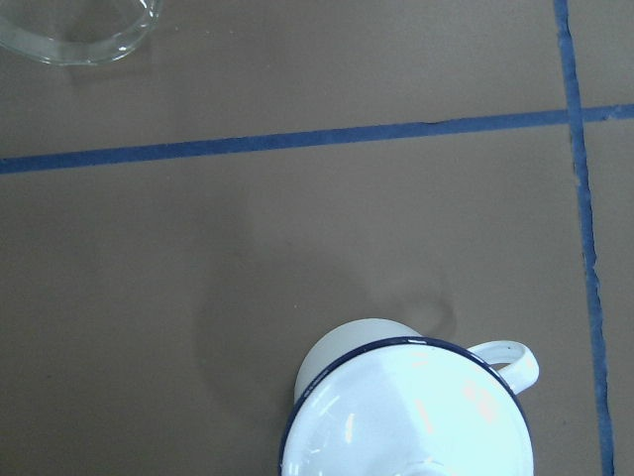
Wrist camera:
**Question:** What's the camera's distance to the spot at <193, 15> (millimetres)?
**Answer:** 289

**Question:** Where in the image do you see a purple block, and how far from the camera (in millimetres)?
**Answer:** not in view

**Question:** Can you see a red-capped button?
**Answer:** no

